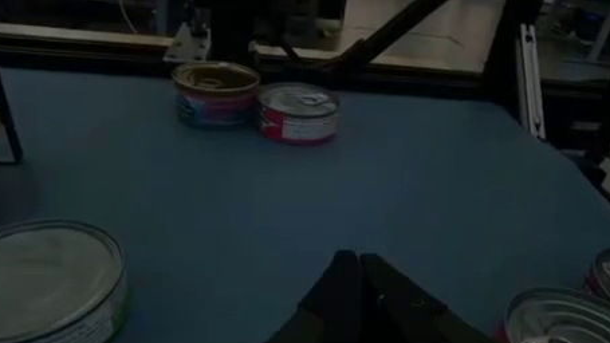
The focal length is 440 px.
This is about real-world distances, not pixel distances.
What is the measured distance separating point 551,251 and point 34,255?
0.342 meters

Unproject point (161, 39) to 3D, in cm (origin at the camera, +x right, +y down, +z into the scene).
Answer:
(-20.9, -19.2, 65.8)

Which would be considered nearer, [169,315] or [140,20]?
[169,315]

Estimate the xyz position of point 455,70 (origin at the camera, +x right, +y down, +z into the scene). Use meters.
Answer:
(0.226, -0.151, 0.651)

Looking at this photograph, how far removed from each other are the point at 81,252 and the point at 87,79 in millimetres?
348

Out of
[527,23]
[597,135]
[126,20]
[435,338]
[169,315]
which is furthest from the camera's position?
[126,20]

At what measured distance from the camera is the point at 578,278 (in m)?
0.297

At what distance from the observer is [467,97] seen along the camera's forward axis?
23.68 inches

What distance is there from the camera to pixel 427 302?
75 mm

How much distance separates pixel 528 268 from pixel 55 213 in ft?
1.099

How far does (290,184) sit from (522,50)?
0.386 metres

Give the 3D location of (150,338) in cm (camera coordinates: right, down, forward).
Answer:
(-8.0, 8.7, 22.3)

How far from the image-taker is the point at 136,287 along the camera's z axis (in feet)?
0.829

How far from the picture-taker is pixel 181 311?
0.240 meters

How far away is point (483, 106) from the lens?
0.586 m

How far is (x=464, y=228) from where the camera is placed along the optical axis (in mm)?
336

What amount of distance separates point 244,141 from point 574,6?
212.06 inches

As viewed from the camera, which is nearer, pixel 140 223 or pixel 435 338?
pixel 435 338

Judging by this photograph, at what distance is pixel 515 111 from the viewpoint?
0.559m

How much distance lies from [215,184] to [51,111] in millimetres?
202

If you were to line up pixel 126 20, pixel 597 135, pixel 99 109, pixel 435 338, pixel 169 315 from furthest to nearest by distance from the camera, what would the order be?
pixel 126 20 → pixel 597 135 → pixel 99 109 → pixel 169 315 → pixel 435 338

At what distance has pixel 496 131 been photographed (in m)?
0.512
